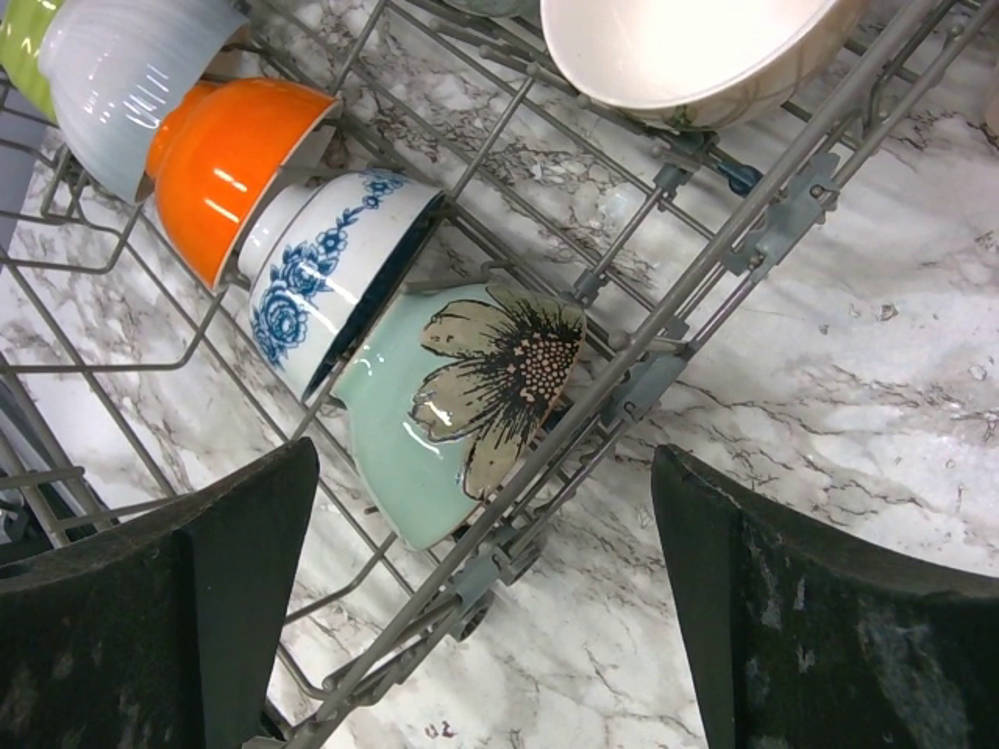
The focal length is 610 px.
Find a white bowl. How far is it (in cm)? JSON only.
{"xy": [328, 253], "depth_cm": 23.4}
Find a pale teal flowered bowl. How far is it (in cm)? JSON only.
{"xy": [456, 378], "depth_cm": 20.4}
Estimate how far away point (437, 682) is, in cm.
36.8
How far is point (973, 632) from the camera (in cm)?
4.7
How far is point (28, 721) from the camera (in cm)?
6.4
